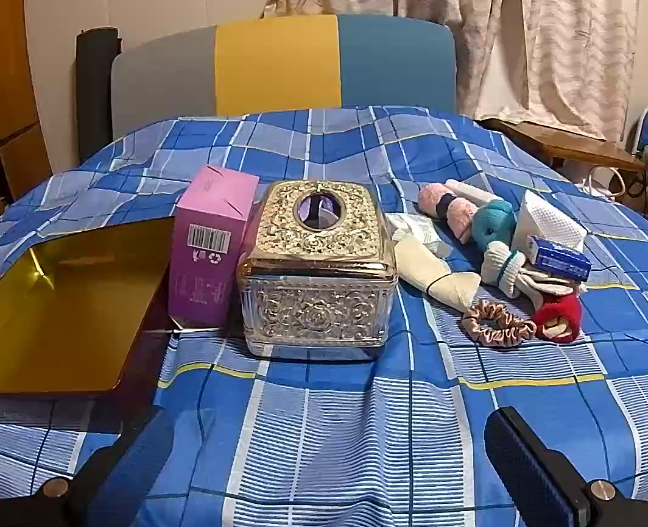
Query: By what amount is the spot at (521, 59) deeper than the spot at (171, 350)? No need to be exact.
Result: Just about 75 cm.
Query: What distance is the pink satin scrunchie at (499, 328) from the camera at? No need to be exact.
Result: It's 34 cm away.
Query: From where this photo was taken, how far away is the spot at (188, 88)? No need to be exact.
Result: It's roughly 103 cm from the lens.
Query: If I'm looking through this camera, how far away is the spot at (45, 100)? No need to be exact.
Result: I'd say 117 cm.
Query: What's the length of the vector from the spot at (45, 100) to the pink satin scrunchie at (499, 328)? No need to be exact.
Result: approx 179 cm
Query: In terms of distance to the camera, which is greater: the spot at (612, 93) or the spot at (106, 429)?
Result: The farther one is the spot at (612, 93).
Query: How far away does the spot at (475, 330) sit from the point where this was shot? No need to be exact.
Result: It's roughly 33 cm from the lens.
